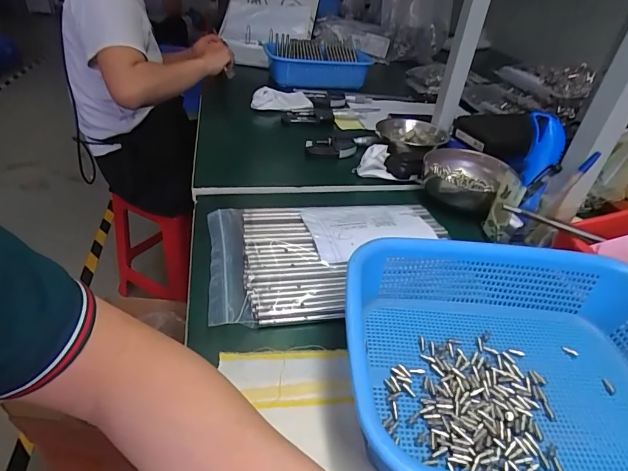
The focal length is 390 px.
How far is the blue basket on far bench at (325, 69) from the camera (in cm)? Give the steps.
Edges: (265, 53), (373, 63)
Actual size ≈ 29.2 cm
Size in the image = √((373 - 265)² + (63 - 53)²) = 108 px
Distance = focal length · actual size / size in the image = 390 · 29.2 / 108 = 105.4 cm
